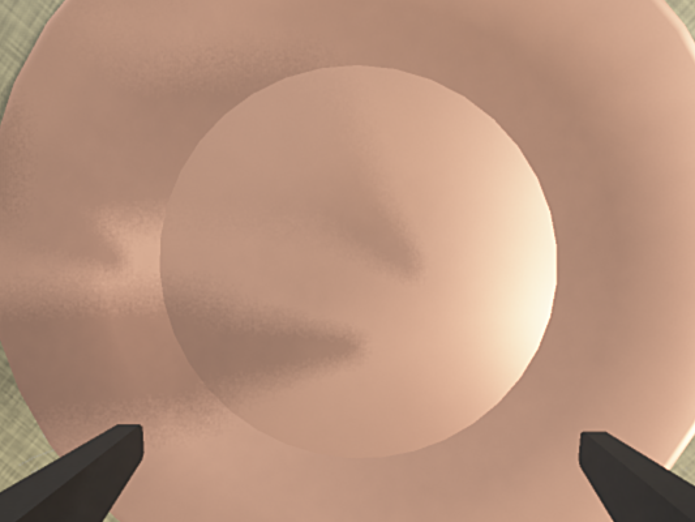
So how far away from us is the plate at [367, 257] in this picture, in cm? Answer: 20.7
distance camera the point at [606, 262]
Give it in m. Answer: 0.194
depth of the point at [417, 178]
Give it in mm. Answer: 200
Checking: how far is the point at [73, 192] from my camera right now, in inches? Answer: 7.9
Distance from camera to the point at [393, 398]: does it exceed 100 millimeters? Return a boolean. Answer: True
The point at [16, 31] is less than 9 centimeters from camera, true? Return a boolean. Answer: False
